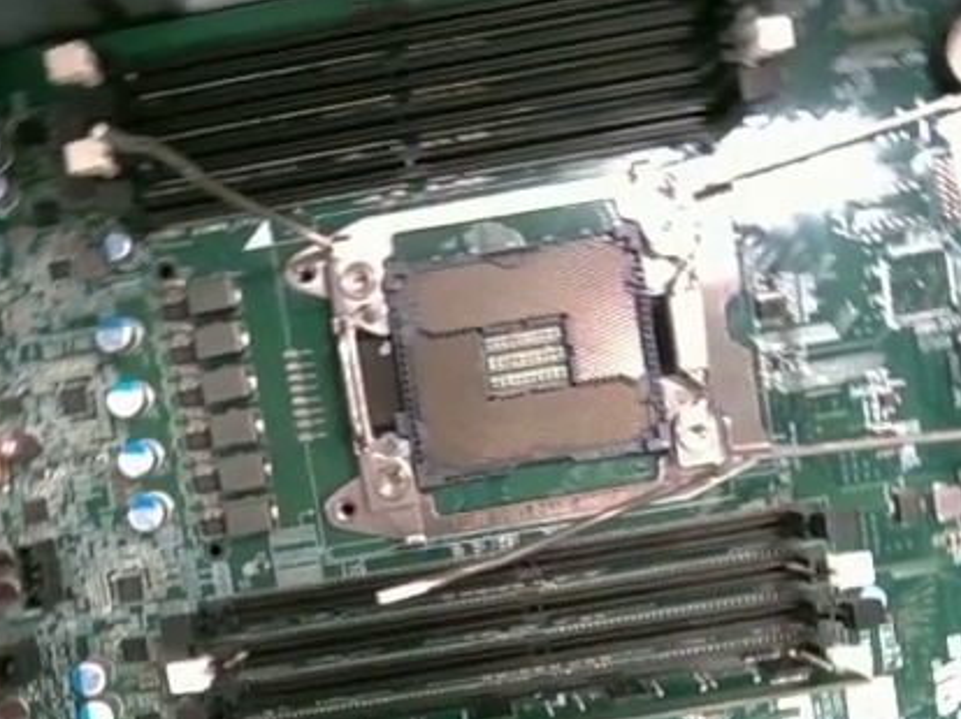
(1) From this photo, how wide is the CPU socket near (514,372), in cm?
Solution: 5.9 cm.
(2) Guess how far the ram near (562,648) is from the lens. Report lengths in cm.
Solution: 21.2 cm.
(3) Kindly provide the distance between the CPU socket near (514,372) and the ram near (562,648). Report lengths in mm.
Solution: 65 mm.
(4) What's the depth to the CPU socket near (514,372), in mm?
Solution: 212 mm.
